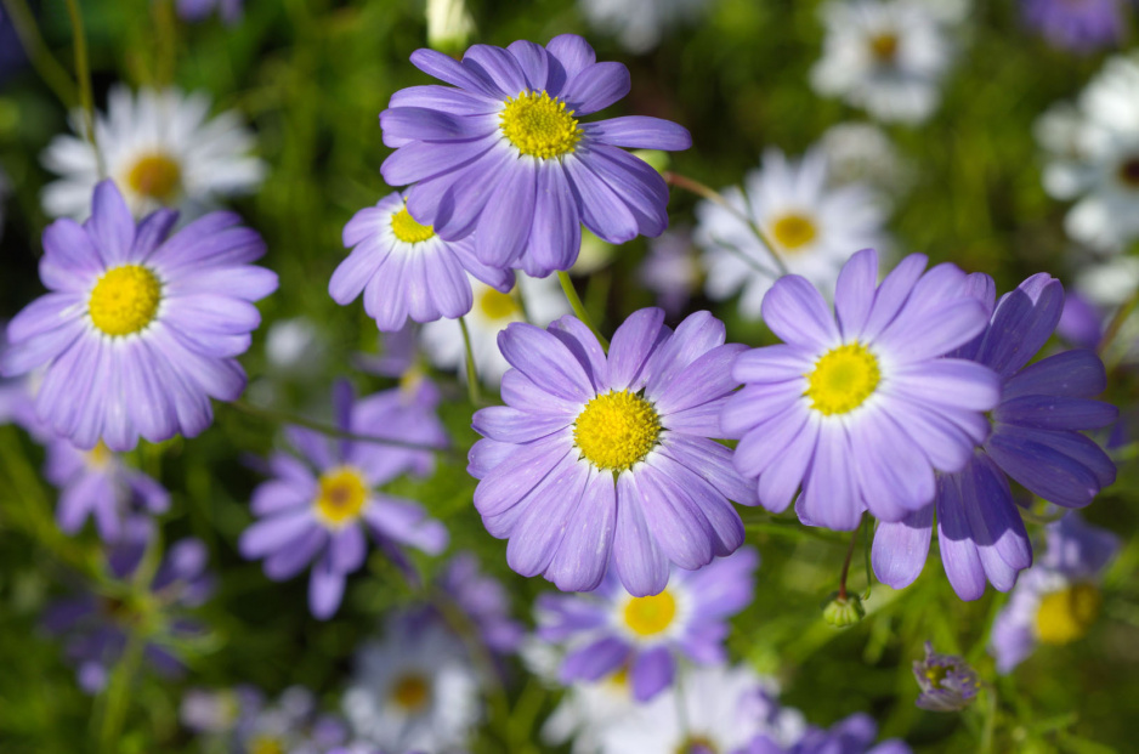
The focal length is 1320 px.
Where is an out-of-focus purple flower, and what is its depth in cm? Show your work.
Pixel: (1010, 448)
Opposite edges: (952, 584), (1061, 288)
Apparent size = √((1061 - 952)² + (584 - 288)²) = 315 px
Real size ≈ 2.5 cm
Distance from the camera = focal length · real size / apparent size = 1320 · 2.5 / 315 = 10.5 cm
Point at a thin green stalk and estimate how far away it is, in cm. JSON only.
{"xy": [470, 364], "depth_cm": 12.5}
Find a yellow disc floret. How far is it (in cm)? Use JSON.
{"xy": [617, 430], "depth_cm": 10.9}
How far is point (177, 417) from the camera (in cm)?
11.6
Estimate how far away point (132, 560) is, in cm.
17.8
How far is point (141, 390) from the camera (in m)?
0.118
